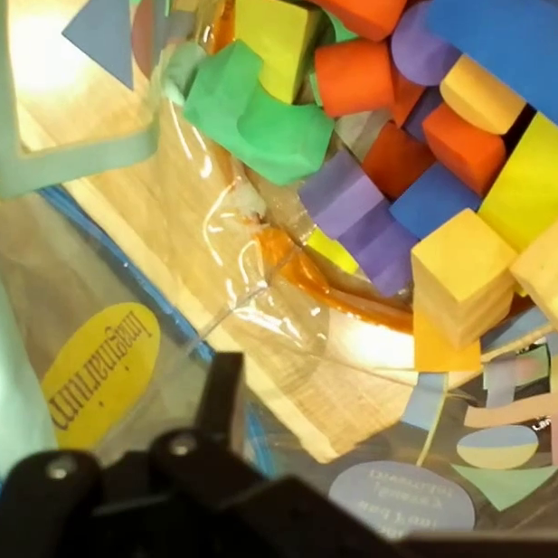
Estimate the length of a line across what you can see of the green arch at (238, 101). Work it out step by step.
True span ≈ 9.0 cm
Endpoints: (195, 65), (318, 169)
Span in the image = √((318 − 195)² + (169 − 65)²) = 161 px
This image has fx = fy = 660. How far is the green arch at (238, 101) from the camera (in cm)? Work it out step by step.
Depth = focal length × true span / span in the image = 660 × 9.0 / 161 = 36.9 cm
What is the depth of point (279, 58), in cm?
35.4
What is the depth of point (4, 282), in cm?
24.9
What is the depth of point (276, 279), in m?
0.45
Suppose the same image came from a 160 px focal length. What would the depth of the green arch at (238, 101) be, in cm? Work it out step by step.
Depth = focal length × true span / span in the image = 160 × 9.0 / 161 = 8.9 cm
